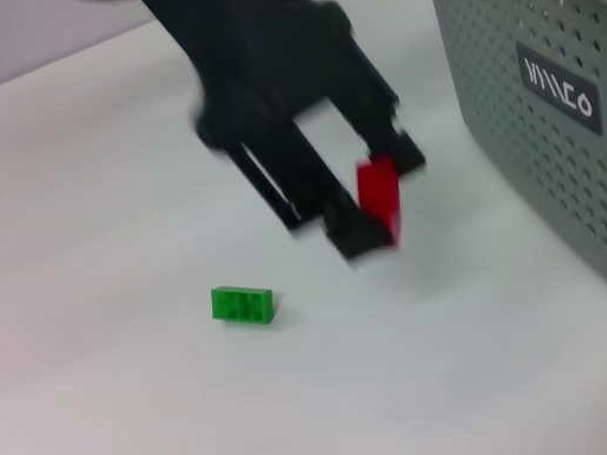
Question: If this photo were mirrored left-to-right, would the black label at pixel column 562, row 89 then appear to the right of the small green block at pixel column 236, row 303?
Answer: No.

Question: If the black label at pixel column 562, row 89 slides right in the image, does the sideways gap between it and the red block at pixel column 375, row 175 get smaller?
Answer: No.

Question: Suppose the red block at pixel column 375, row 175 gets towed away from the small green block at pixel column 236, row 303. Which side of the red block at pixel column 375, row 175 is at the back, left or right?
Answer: Left.

